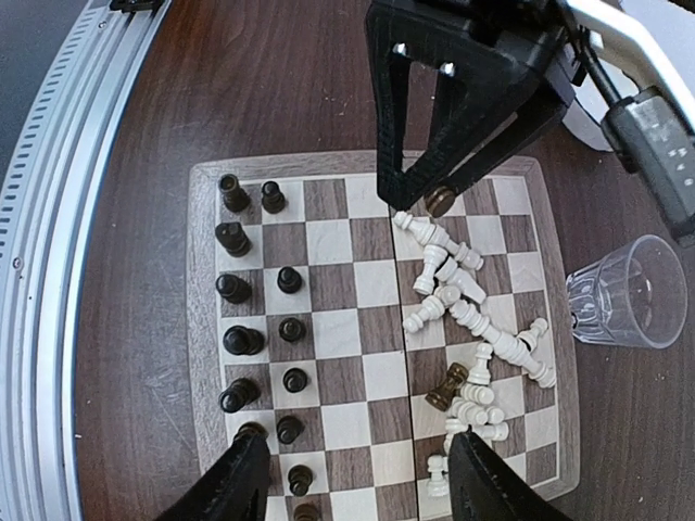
In this image, the depth of the spot at (x=205, y=361) is roughly 0.22 metres.
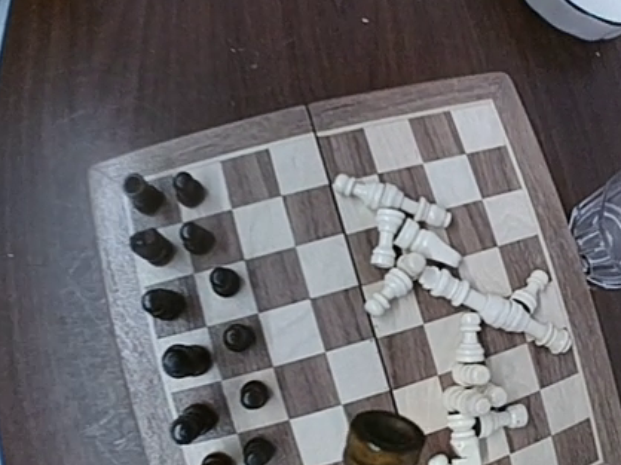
In this image, the depth of the spot at (x=327, y=100) is roughly 0.31 metres.
